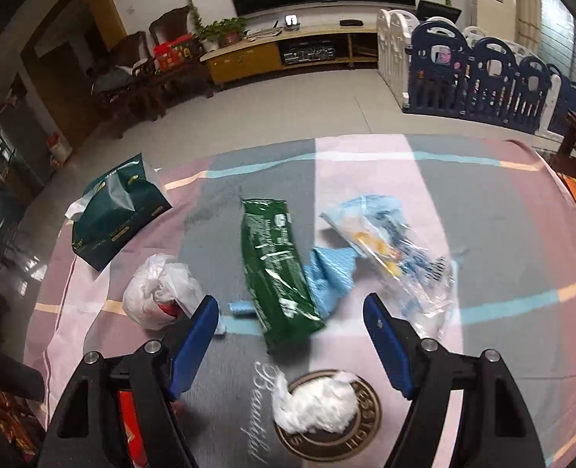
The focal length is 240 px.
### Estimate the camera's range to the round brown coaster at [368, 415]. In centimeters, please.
It's about 13.0 centimeters away.

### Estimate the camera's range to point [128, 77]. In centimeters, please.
It's about 157.1 centimeters away.

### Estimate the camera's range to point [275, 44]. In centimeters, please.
It's about 144.8 centimeters away.

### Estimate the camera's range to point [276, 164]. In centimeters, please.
It's about 29.7 centimeters away.

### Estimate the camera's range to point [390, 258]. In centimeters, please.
It's about 18.4 centimeters away.

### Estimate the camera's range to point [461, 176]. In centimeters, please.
It's about 23.1 centimeters away.

